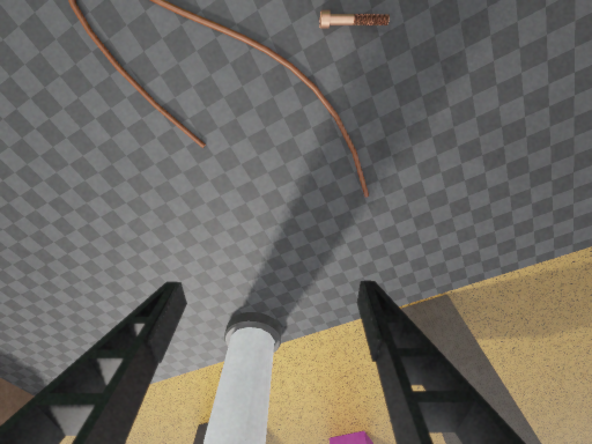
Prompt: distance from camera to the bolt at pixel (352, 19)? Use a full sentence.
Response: The bolt at pixel (352, 19) lies at roughly 8.8 inches from the camera.

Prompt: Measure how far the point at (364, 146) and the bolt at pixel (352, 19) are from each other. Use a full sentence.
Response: The point at (364, 146) and the bolt at pixel (352, 19) are 4.4 inches apart.

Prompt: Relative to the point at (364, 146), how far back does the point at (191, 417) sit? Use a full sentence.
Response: Subtracting the depth of the point at (364, 146) from that of the point at (191, 417) gives 70.4 inches.

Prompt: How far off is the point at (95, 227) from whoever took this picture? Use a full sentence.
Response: The point at (95, 227) appears at a camera distance of 13.5 inches.

